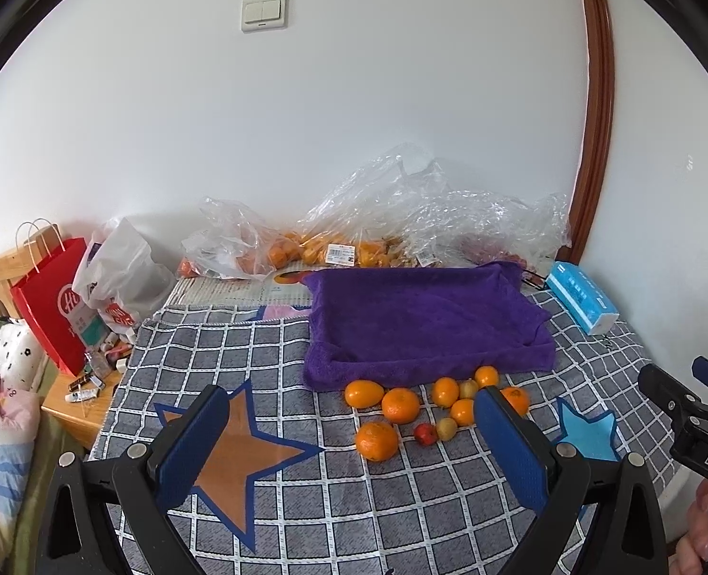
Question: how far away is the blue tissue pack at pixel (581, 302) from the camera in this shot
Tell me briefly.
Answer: Roughly 42 cm.

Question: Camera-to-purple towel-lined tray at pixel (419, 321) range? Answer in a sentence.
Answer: The purple towel-lined tray at pixel (419, 321) sits about 43 cm away.

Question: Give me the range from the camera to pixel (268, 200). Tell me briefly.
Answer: I'd say 58 cm.

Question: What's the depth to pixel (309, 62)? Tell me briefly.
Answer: 44 cm, roughly.

